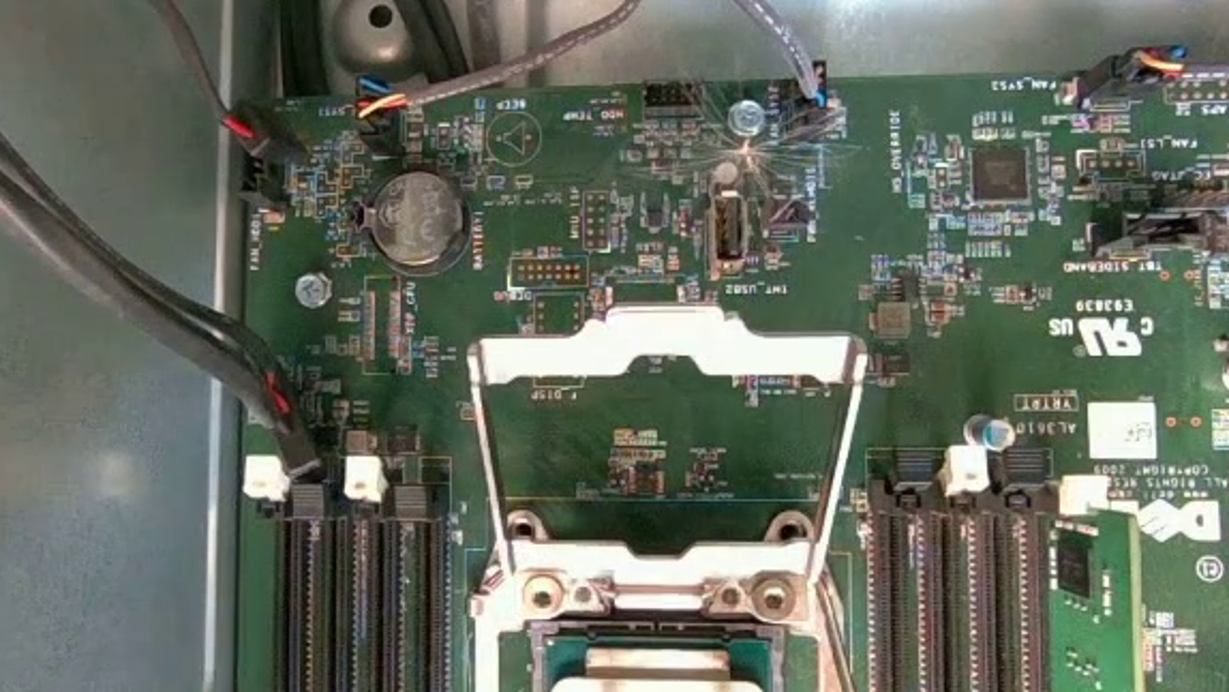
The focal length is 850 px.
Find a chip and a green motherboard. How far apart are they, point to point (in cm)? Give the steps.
Chip: pixel (1003, 163), depth: about 17.1 cm
Green motherboard: pixel (1026, 256), depth: about 17.1 cm
Offset across the image: about 1.9 cm
Depth offset = 17.1 - 17.1 = 0.0 cm
Distance = sqrt(offset across the image^2 + depth offset^2) = sqrt(1.9^2 + 0.0^2) = 1.9 cm
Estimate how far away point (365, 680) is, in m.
0.17
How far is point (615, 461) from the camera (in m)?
0.17
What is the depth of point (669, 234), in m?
0.17
